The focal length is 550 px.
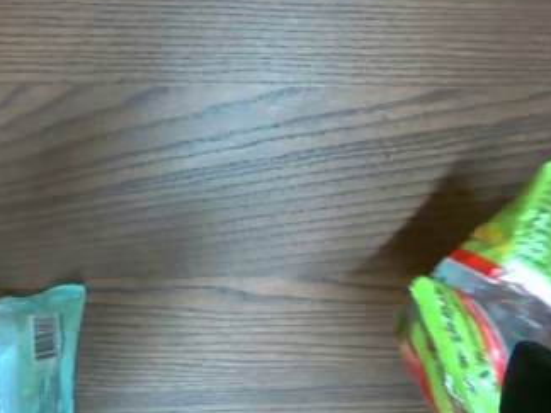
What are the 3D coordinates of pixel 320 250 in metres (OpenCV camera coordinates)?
(0.027, 0.028, 0.362)

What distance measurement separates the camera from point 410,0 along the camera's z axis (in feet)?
1.174

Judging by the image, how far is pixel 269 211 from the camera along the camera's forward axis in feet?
1.154

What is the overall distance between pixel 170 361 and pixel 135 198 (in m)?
0.106

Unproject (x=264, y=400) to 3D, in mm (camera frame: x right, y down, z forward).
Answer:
(-9, 124, 364)

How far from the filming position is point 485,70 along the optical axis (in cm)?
37.3

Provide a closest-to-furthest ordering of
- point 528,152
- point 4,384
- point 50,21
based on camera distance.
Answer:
1. point 4,384
2. point 50,21
3. point 528,152

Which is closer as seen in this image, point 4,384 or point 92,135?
point 4,384

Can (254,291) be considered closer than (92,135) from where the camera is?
No

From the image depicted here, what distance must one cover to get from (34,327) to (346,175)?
0.687 feet

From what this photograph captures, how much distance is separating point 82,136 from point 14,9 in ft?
0.282

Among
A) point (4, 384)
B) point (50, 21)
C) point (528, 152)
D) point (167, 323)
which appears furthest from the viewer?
point (528, 152)

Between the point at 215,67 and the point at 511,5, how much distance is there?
7.80 inches

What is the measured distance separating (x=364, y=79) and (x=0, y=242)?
248mm

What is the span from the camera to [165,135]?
13.11 inches

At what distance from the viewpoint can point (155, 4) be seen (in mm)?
324

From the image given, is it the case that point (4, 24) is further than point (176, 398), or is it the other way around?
point (176, 398)

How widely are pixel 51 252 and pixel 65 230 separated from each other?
0.052 ft

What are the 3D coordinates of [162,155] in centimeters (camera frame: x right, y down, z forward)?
(-7.0, -3.1, 33.4)

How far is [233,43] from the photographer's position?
1.104ft

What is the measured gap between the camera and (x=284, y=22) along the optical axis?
342 millimetres

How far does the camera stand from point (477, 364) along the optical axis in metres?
0.271

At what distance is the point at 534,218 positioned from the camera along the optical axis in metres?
0.293
